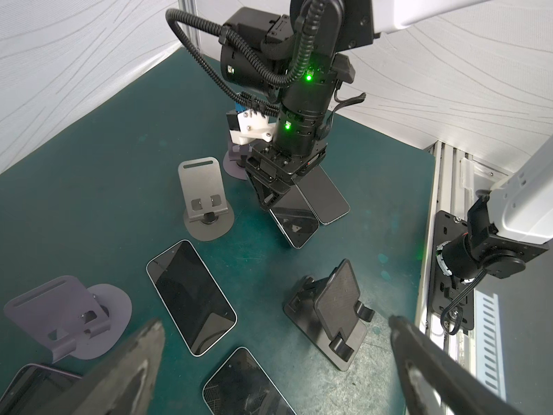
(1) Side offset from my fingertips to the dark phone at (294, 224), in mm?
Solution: 33 millimetres to the right
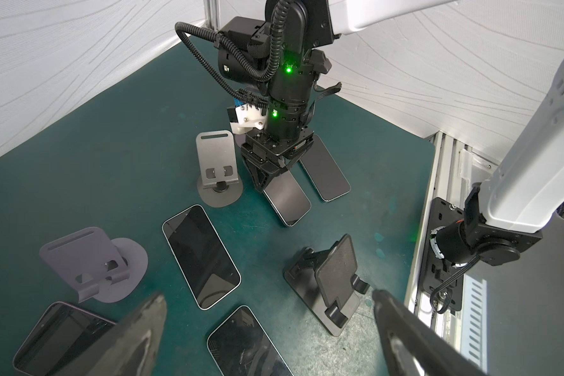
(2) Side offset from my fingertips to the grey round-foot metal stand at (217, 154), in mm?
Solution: 82 millimetres to the left
